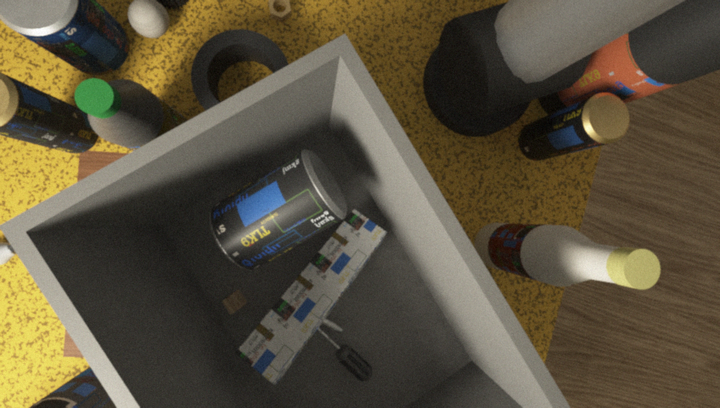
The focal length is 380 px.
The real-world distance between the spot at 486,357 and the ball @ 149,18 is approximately 52 centimetres.
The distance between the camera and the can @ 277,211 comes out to 33 centimetres.
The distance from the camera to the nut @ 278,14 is 47 centimetres.
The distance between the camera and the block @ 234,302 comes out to 45 centimetres.
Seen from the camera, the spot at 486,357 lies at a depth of 40 centimetres.
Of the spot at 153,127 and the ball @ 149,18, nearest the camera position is the spot at 153,127.
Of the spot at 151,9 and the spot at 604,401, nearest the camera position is the spot at 151,9.
